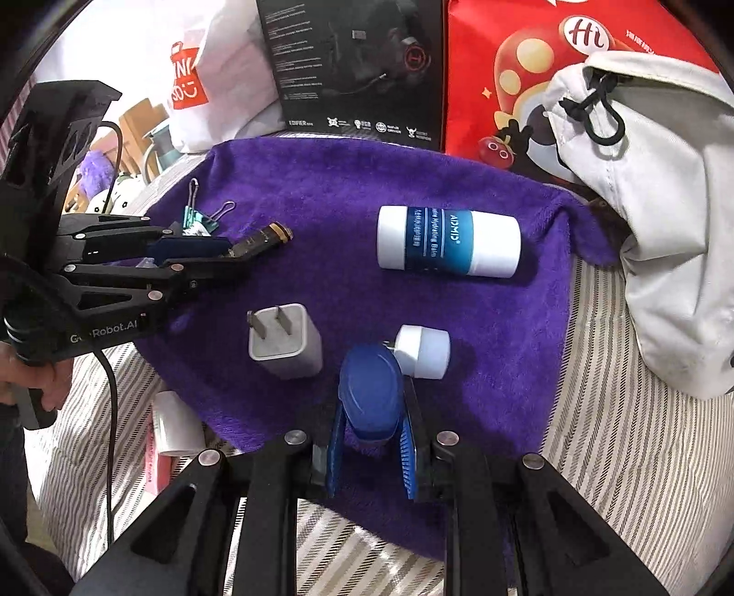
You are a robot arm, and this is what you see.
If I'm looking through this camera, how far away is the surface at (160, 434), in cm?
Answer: 10.0 centimetres
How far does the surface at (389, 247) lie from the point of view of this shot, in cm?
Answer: 14.1 centimetres
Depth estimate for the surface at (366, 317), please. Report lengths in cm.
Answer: 15.0 centimetres
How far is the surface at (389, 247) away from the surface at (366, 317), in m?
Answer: 0.038 metres
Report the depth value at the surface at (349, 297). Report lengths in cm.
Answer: 15.8 centimetres
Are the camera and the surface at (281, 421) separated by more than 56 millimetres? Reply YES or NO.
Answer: YES
